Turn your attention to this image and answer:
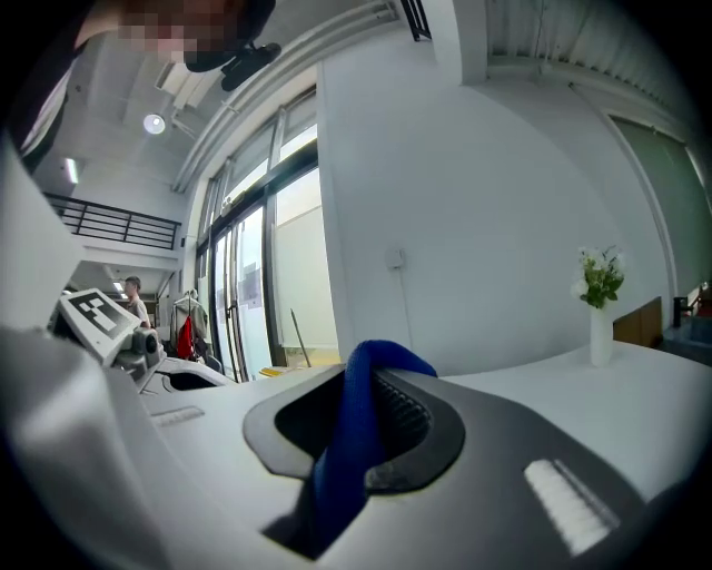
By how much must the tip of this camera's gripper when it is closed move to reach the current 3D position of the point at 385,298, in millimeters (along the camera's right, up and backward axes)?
(131, -20, -683)

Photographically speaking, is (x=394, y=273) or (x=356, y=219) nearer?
(x=394, y=273)

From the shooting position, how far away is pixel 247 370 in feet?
5.78

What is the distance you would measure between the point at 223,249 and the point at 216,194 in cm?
185.1

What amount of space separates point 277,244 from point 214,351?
209.6cm

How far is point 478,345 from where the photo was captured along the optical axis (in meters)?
0.60

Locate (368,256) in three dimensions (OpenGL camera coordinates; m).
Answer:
(0.048, 0.135, -0.837)

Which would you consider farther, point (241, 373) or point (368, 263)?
point (241, 373)

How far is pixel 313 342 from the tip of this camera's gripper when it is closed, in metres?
1.36

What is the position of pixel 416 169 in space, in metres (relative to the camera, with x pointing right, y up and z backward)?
(0.294, 0.585, -0.748)

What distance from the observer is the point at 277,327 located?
1.49m

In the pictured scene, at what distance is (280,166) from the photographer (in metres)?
1.58

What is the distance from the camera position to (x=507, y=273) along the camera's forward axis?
0.57 m

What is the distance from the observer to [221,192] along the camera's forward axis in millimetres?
2526

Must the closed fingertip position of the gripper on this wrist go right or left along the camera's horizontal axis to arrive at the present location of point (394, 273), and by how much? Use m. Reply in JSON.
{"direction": "right", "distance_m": 0.171}

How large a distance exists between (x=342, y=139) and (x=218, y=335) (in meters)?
2.94

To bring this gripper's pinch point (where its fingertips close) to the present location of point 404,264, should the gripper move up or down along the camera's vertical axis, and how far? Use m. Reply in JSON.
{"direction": "up", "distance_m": 0.141}

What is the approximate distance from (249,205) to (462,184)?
228.9 cm

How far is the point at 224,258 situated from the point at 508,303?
2946 mm

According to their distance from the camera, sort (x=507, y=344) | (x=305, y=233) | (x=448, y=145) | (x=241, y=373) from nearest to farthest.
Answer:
(x=507, y=344) < (x=448, y=145) < (x=305, y=233) < (x=241, y=373)

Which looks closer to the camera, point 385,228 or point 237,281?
point 385,228

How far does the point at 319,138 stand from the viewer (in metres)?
1.04

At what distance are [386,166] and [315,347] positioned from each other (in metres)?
1.38

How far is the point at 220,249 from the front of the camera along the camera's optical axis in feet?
7.18

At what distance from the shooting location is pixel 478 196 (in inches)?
24.61

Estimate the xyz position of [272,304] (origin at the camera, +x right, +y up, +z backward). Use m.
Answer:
(-0.840, -0.202, -1.513)

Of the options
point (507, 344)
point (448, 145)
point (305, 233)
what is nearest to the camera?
point (507, 344)
